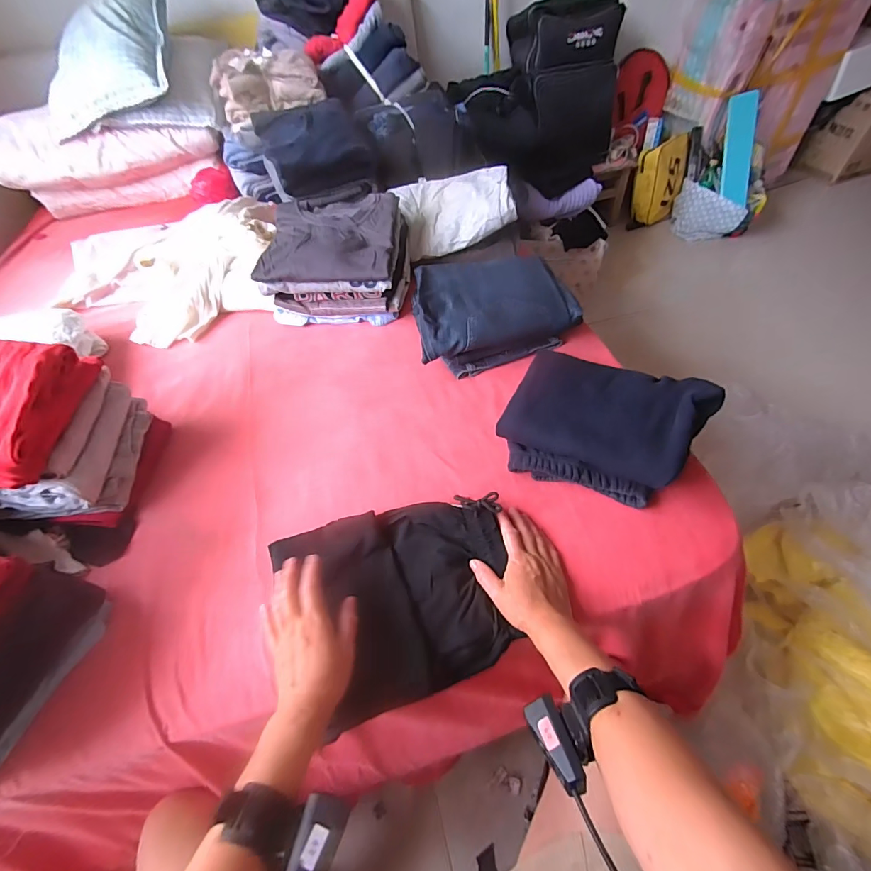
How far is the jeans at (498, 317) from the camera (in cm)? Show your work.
Edge pixels: (413, 316), (583, 316)
Real size ≈ 31.6 cm
Apparent size = 583 - 413 = 170 px
Focal length ≈ 420 px
Depth = focal length · real size / apparent size = 420 · 31.6 / 170 = 78.1 cm
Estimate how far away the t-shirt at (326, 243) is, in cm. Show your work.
Edge pixels: (259, 258), (396, 255)
Real size ≈ 27.3 cm
Apparent size = √((396 - 259)² + (258 - 255)²) = 137 px
Depth = focal length · real size / apparent size = 420 · 27.3 / 137 = 83.7 cm
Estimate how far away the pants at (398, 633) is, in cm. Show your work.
Edge pixels: (271, 569), (497, 497)
Real size ≈ 29.4 cm
Apparent size = √((497 - 271)² + (569 - 497)²) = 237 px
Depth = focal length · real size / apparent size = 420 · 29.4 / 237 = 52.1 cm
